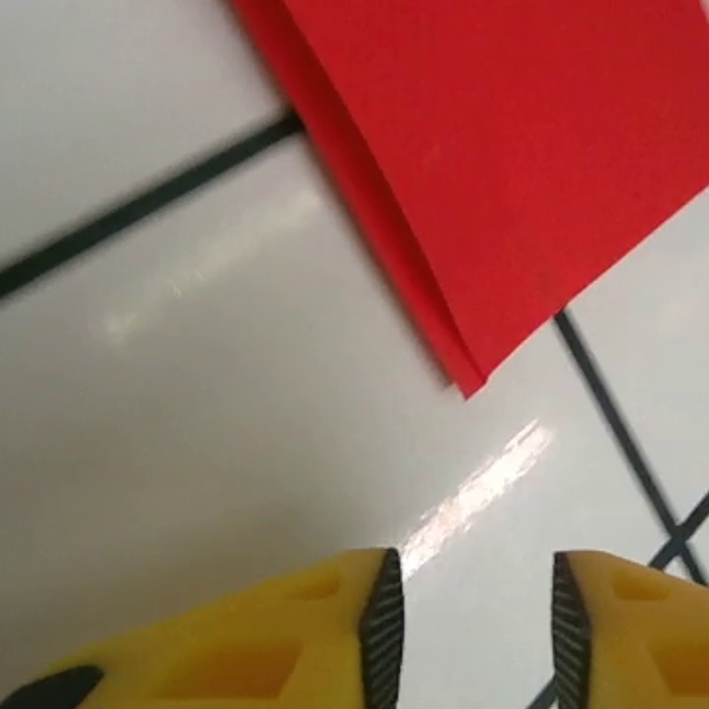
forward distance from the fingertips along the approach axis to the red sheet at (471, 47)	6.1 cm
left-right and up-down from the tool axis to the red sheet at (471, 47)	left: 0.1 cm and up: 5.4 cm
